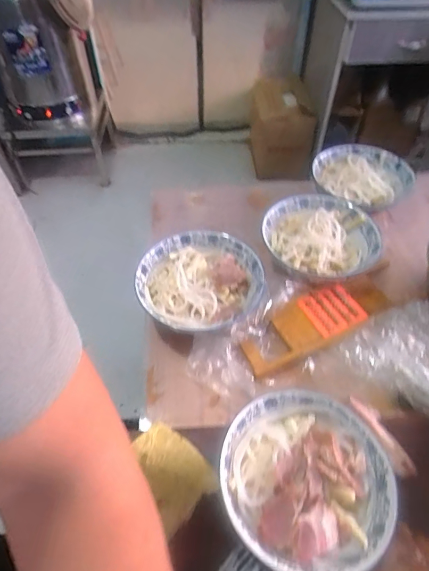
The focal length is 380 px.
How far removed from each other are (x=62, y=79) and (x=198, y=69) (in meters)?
0.99

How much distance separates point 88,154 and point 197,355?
200.4 centimetres

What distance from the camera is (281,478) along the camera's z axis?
0.40 meters

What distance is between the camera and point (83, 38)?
6.498 ft

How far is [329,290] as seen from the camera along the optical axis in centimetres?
68.3

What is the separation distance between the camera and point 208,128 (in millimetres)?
2618

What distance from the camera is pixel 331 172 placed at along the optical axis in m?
0.89

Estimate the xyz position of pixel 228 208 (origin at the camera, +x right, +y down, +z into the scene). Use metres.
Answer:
(0.034, -0.188, 0.927)

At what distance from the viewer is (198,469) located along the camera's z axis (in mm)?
451

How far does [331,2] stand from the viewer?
1648mm

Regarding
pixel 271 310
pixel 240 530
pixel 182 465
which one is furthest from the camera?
pixel 271 310

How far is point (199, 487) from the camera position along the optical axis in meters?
0.44

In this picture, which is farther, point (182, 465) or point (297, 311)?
point (297, 311)

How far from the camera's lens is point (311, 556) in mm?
370

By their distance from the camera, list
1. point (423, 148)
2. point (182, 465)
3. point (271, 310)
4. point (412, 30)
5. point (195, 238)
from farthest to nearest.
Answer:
point (423, 148) > point (412, 30) > point (195, 238) > point (271, 310) > point (182, 465)

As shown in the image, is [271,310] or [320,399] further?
[271,310]

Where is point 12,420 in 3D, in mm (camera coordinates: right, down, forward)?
(-99, 66, 187)

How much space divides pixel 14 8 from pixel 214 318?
6.436ft

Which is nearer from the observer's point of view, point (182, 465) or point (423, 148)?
point (182, 465)

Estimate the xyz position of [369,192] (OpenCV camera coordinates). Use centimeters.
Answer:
(32.9, -19.9, 81.4)

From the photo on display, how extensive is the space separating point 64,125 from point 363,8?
156.6 cm

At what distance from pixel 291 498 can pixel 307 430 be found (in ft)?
0.27

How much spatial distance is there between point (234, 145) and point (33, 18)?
49.90 inches
